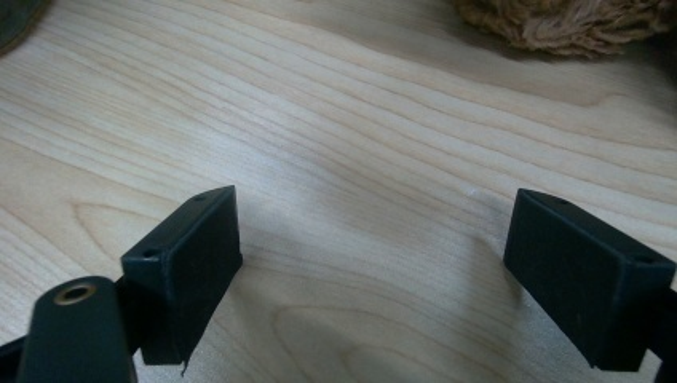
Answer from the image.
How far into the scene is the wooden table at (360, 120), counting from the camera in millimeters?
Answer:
130 mm or so.
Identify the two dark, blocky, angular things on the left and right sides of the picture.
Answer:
They are the fingers of a gripper.
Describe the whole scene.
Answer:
Two black gripper fingers are held open over a pale wood-grain surface, with nothing between them. A brown, shaggy-textured object is partly visible at the top right. The edge of a dark, rounded object shows in the top left corner.
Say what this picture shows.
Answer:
It shows an open black gripper above a light wood-grain tabletop, with a brown shaggy object and a dark rounded object partly in view at the top corners.
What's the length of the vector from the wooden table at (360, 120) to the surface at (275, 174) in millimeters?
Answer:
Close to 38 mm.
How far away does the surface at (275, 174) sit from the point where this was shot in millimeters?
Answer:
The surface at (275, 174) sits about 119 mm away.
